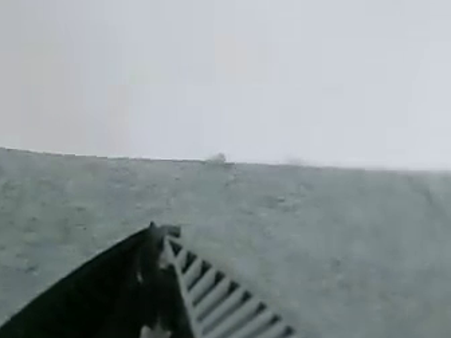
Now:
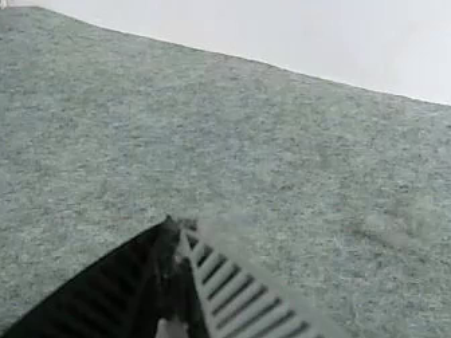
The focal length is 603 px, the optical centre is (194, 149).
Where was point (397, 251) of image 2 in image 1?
hidden
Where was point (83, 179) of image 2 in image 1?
out of view
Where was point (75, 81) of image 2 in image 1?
out of view
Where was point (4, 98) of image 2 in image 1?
out of view
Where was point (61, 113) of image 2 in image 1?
out of view
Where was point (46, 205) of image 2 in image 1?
out of view
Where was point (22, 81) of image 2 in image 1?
out of view
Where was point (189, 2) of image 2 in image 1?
out of view
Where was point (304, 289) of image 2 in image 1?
out of view
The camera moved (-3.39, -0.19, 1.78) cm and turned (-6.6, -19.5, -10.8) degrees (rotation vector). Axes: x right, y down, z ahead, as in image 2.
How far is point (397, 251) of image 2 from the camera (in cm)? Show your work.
Match in image 1: hidden, so can't triangulate
Depth by eye ≈ 30.7 cm
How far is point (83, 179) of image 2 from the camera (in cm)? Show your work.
Match in image 1: out of view, so can't triangulate
Depth by eye ≈ 35.0 cm
